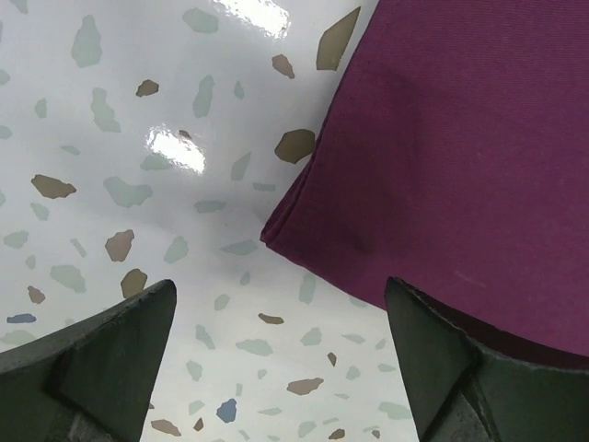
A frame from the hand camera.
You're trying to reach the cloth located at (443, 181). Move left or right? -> right
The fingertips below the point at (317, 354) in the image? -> no
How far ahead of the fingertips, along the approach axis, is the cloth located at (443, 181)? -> about 4.3 centimetres
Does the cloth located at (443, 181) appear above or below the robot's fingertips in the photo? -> above
